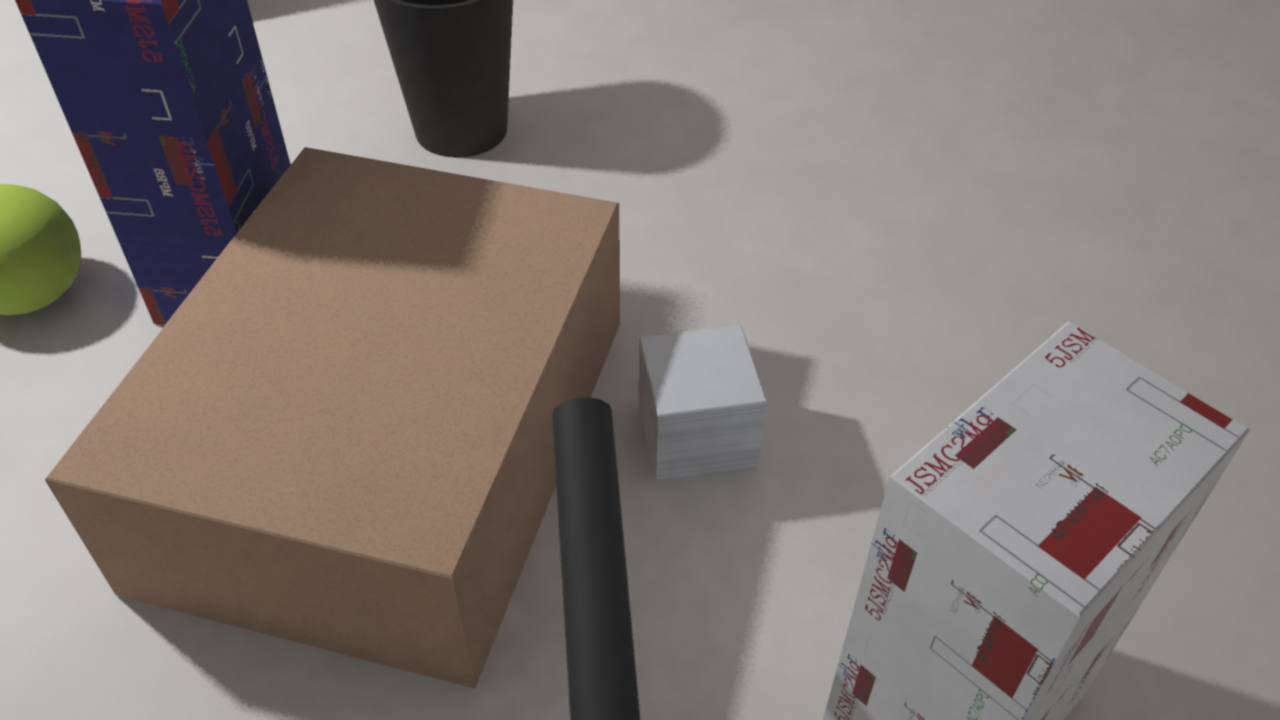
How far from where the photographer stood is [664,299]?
623 millimetres

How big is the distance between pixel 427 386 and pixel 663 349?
0.117 meters

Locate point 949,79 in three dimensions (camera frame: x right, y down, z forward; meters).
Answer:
(0.209, -0.189, 0.772)

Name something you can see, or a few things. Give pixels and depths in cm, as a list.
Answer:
- box [1027, 539]: 31.3 cm

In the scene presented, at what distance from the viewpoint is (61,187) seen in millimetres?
685

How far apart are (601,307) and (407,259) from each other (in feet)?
0.316

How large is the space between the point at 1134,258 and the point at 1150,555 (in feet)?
1.166

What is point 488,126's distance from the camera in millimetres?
698

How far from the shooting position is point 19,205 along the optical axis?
22.77 inches

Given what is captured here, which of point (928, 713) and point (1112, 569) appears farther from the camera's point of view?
point (928, 713)

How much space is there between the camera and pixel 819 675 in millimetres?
471

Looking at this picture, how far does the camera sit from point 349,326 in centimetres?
48.9

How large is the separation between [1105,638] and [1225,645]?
13.3 centimetres

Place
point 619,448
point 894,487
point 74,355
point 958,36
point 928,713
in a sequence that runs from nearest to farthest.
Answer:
1. point 894,487
2. point 928,713
3. point 619,448
4. point 74,355
5. point 958,36

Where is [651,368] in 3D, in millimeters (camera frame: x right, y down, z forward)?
(5, 4, 521)

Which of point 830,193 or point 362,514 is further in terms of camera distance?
point 830,193

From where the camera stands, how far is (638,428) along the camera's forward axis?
56.1cm

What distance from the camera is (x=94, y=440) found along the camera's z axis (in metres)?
0.446
